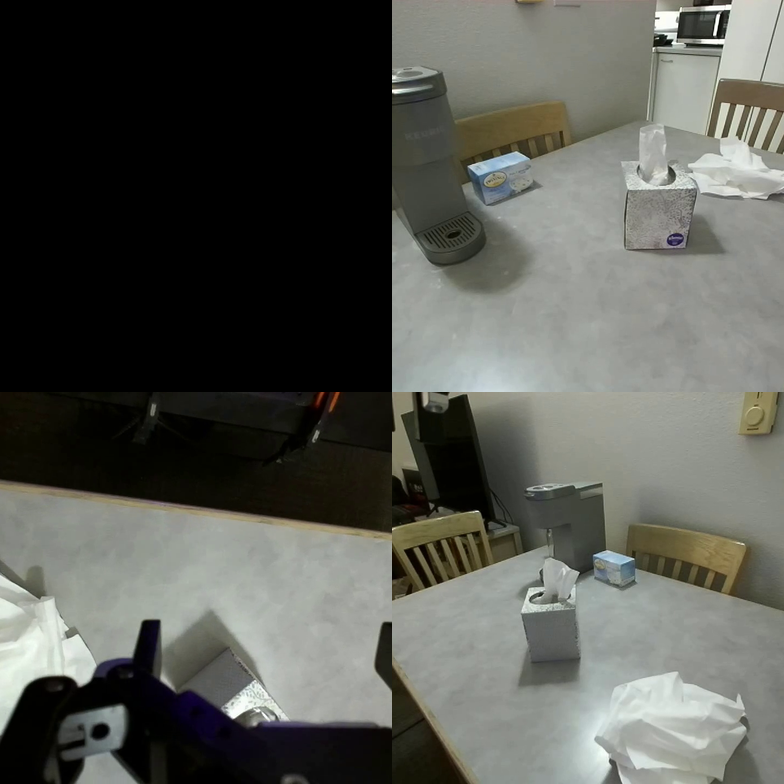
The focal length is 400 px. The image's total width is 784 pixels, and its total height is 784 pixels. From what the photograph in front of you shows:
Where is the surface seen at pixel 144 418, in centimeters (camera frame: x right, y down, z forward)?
(-7.3, -24.1, 56.9)

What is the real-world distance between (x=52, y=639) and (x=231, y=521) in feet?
1.01

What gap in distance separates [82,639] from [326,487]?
1.10 meters

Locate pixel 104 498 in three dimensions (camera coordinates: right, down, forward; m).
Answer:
(-0.132, -0.130, 0.581)

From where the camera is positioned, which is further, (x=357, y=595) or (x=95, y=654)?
(x=357, y=595)

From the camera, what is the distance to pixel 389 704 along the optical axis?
707 millimetres

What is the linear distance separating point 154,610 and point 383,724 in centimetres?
46.0

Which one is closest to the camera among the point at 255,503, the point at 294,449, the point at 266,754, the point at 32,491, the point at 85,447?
the point at 266,754

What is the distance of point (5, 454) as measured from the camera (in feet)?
3.95

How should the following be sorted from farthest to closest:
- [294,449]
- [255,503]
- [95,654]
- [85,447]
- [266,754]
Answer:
1. [255,503]
2. [85,447]
3. [294,449]
4. [95,654]
5. [266,754]

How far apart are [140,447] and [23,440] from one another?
34.7 centimetres

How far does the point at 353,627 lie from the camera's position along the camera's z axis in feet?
2.21

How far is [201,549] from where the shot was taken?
0.61 metres

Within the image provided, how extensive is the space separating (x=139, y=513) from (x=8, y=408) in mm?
869

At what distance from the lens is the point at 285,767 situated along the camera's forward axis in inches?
2.85

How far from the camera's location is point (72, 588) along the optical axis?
58.9cm

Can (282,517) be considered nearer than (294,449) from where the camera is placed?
No

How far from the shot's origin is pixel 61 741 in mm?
93

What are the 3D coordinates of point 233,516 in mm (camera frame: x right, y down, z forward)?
(56, -110, 613)

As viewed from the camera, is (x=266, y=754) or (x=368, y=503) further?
(x=368, y=503)

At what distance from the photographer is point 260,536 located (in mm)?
623

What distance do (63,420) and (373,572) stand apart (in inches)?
39.84

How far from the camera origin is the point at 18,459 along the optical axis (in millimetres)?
1213
